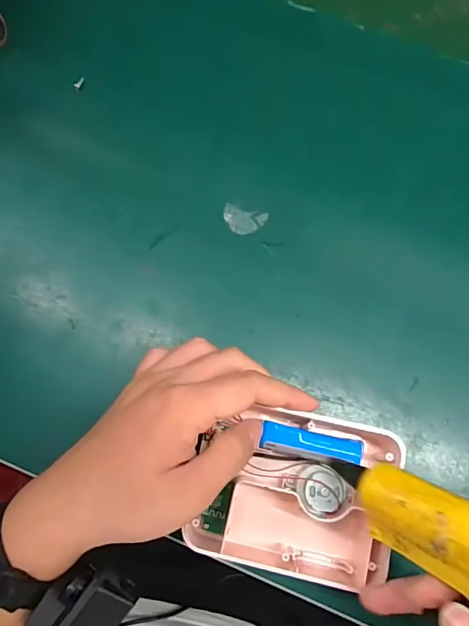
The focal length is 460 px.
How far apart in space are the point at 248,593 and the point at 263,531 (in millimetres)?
169

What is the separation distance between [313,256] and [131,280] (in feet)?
0.464

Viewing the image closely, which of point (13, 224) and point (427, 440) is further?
point (13, 224)

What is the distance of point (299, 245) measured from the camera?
364 millimetres

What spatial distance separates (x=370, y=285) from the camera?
35.7cm

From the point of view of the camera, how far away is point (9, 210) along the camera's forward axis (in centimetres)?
37.3

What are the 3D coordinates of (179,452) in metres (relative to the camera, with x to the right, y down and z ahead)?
(-0.031, 0.078, 0.251)

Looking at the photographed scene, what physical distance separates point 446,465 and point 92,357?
0.269m

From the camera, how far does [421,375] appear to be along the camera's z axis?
1.112 ft

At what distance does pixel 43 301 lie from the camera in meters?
0.349

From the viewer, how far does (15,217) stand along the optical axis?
1.224 feet

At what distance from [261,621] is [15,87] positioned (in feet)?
1.730

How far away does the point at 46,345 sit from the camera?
0.338 metres

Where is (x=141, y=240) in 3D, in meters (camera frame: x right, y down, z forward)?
(-0.073, -0.056, 0.365)

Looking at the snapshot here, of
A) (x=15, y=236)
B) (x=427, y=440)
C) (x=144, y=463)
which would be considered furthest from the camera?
(x=15, y=236)

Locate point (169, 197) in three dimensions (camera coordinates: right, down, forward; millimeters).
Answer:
(-52, -91, 374)

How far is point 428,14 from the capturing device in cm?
43.5

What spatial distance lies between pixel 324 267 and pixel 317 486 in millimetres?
163

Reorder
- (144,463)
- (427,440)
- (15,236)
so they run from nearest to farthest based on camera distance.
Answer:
1. (144,463)
2. (427,440)
3. (15,236)

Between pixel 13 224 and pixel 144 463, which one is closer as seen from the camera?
pixel 144 463

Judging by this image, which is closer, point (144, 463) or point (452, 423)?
point (144, 463)

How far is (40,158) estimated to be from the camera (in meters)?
0.385

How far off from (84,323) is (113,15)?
0.871 feet
